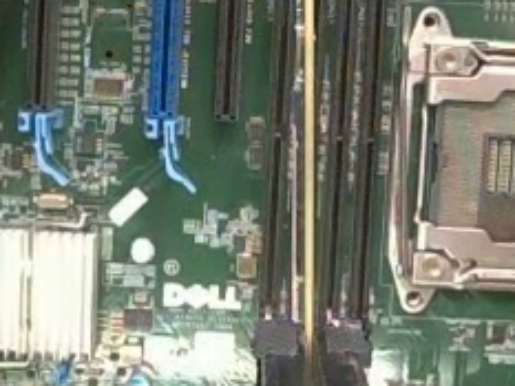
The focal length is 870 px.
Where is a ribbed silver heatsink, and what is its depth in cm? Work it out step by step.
Location: (27, 290)
Edges: (27, 226), (27, 356)
Apparent span = 356 − 226 = 130 px
True span ≈ 4.4 cm
Depth = focal length × true span ÷ apparent span = 870 × 4.4 ÷ 130 = 29.4 cm
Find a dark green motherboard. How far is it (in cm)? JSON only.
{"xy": [113, 14], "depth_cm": 29.1}
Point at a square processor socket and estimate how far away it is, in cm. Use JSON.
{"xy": [498, 133], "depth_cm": 29.2}
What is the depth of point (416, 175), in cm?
29.3
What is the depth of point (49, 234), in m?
0.290
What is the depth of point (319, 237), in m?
0.292
